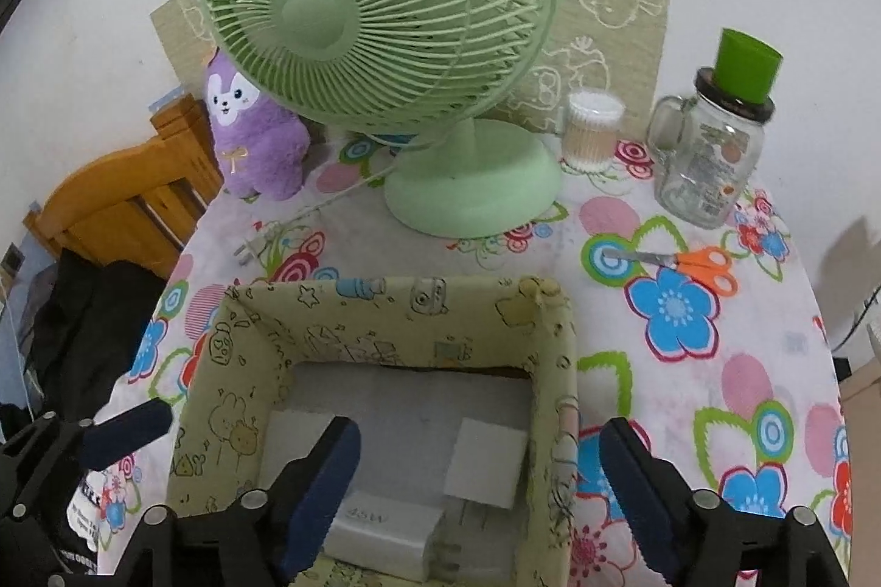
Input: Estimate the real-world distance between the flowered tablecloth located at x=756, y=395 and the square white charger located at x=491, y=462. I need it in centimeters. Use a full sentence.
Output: The distance from the flowered tablecloth located at x=756, y=395 to the square white charger located at x=491, y=462 is 20.9 centimeters.
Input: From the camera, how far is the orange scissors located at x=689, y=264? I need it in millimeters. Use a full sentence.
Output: The orange scissors located at x=689, y=264 lies at roughly 286 millimeters from the camera.
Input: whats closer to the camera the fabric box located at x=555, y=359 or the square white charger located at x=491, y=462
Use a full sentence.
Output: Between the fabric box located at x=555, y=359 and the square white charger located at x=491, y=462, the one closer to the camera is the fabric box.
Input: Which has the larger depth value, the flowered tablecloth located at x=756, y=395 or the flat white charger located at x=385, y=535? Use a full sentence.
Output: Of the flowered tablecloth located at x=756, y=395 and the flat white charger located at x=385, y=535, the more distant from the viewpoint is the flowered tablecloth.
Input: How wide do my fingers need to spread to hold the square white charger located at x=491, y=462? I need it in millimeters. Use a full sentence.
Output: The real width of the square white charger located at x=491, y=462 is roughly 39 millimeters.
